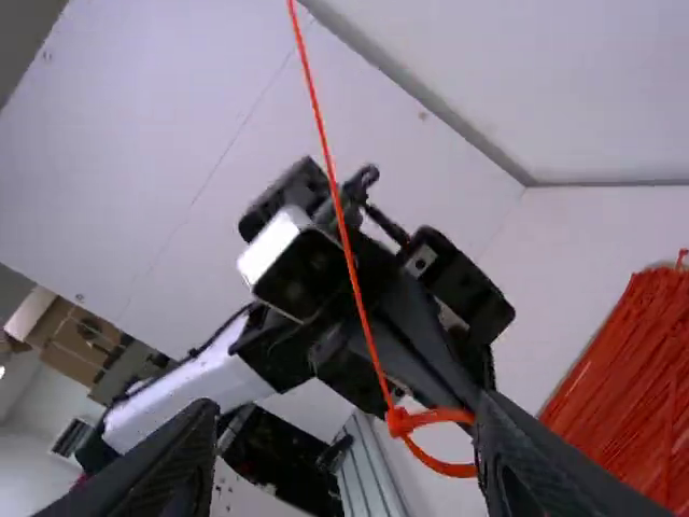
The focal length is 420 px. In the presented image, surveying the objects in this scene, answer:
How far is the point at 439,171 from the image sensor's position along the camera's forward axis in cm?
95.1

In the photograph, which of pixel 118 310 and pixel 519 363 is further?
pixel 118 310

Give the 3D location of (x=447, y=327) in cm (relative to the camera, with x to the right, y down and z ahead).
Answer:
(5.1, 3.3, 21.5)

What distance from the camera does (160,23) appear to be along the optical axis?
2.647 ft

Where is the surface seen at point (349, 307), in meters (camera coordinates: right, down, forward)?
(0.002, 0.024, 0.229)

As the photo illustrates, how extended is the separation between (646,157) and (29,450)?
470.3cm

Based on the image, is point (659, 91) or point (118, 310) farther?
point (118, 310)

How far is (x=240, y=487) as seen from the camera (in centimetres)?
47.0

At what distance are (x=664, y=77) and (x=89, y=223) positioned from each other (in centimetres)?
97.4

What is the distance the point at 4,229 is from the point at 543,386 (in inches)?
40.19

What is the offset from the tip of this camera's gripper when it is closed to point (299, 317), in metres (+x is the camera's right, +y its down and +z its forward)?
(-0.023, -0.009, 0.108)

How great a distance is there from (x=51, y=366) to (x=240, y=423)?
1.47 meters

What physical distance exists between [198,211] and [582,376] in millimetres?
747

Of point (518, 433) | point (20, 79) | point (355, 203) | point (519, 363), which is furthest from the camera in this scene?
point (20, 79)

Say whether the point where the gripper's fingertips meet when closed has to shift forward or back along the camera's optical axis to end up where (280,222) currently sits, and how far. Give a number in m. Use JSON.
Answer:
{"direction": "forward", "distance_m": 0.098}

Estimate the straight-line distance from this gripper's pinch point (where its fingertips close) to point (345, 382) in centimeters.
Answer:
12.9

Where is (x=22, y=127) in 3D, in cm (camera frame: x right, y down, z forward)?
(-62.0, -26.0, 80.0)

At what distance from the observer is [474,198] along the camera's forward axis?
974 millimetres

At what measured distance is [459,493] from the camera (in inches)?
25.24

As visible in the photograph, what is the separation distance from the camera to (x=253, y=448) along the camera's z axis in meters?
2.07

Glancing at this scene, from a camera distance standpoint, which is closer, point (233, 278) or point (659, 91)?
point (659, 91)

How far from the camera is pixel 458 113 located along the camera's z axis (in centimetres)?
93.9

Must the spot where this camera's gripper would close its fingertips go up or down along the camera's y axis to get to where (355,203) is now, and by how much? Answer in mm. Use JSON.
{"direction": "up", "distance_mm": 63}

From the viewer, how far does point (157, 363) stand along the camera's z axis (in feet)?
5.42

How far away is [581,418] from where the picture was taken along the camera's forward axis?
53.5cm

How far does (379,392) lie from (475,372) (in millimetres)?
59

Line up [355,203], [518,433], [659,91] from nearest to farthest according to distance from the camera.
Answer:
[518,433]
[355,203]
[659,91]
